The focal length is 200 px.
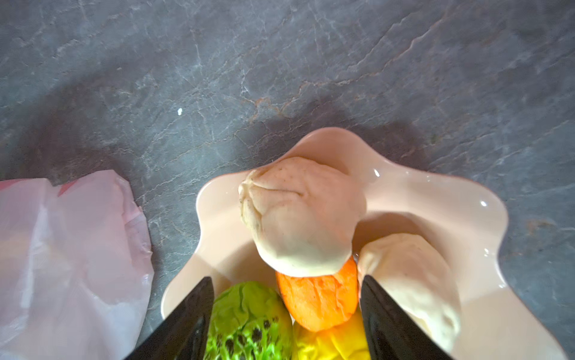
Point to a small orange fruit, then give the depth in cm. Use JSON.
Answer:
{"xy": [321, 302], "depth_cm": 13.9}

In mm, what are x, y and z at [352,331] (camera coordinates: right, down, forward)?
(48, 104, 143)

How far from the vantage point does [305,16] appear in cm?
19.7

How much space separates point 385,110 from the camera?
0.607 feet

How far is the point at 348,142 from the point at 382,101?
84mm

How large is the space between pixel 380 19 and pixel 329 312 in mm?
232

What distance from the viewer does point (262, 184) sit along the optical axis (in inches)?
5.20

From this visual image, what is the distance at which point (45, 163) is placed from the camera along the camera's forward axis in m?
0.272

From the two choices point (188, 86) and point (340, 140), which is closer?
point (340, 140)

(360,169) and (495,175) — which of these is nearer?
(360,169)

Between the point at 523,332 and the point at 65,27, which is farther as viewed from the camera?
the point at 65,27

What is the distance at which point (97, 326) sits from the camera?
0.200 m

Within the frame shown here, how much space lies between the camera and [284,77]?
0.203m

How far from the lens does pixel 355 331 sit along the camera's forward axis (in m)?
0.143

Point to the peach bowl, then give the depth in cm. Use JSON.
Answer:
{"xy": [436, 203], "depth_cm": 13.3}

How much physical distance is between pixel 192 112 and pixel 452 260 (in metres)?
0.264

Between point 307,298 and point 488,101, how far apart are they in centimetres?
20.8

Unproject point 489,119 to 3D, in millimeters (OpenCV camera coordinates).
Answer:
(172, -43, 169)

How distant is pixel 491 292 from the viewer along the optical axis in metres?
0.132
